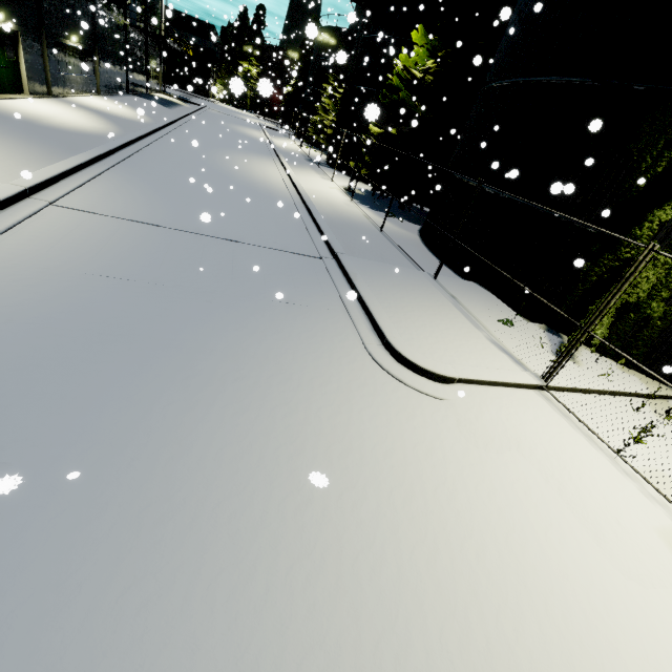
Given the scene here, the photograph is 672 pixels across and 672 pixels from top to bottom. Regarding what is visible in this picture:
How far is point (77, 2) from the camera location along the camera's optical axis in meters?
20.2

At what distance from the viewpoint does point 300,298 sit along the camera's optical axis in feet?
24.4

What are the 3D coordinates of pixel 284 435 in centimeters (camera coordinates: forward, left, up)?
(422, 65, -125)

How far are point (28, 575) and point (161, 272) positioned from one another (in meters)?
5.27

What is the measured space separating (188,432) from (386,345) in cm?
390

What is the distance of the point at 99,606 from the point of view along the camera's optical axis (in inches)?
96.5

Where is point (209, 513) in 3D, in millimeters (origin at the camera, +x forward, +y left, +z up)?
(3203, 1206, -1697)

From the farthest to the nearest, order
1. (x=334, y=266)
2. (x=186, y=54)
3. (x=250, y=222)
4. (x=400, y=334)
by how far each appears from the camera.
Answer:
1. (x=186, y=54)
2. (x=250, y=222)
3. (x=334, y=266)
4. (x=400, y=334)

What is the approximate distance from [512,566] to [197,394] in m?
4.17

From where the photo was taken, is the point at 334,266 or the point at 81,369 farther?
the point at 334,266

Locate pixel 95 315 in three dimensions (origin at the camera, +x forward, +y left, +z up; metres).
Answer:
(5.04, 3.61, 0.31)

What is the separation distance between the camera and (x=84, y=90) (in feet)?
73.7

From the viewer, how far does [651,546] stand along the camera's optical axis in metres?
4.34

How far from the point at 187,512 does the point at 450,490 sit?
3073 mm

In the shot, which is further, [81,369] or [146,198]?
[146,198]

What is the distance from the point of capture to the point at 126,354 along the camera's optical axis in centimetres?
457

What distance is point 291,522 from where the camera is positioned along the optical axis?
132 inches

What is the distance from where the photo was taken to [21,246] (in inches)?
236

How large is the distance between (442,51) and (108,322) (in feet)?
70.3

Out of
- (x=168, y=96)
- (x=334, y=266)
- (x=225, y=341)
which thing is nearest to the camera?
(x=225, y=341)

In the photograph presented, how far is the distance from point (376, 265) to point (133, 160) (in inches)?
416

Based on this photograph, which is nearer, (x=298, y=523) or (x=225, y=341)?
(x=298, y=523)

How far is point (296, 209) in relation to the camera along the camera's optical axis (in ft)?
46.1
